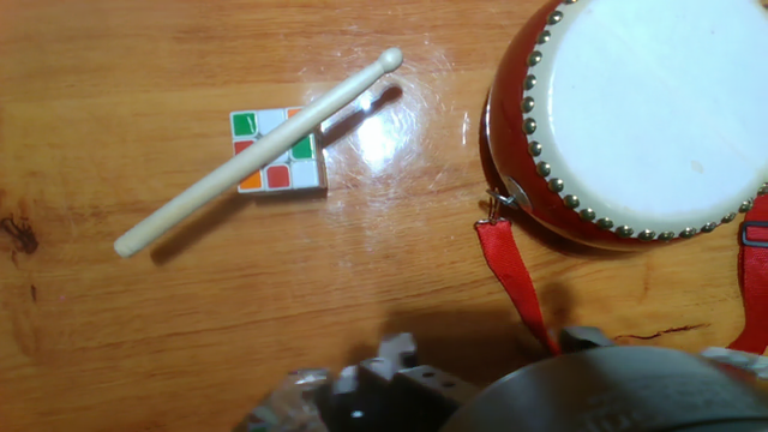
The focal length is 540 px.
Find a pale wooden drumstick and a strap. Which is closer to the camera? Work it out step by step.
Pale wooden drumstick: pixel (294, 130), depth ≈ 35.7 cm
Strap: pixel (495, 232), depth ≈ 41.6 cm
Comparison: 35.7 < 41.6
Closer to the camera: pale wooden drumstick
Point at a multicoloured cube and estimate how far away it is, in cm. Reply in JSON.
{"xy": [294, 173], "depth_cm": 36.9}
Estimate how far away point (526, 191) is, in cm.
34.7
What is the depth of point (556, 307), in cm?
43.0
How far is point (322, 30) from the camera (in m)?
0.422
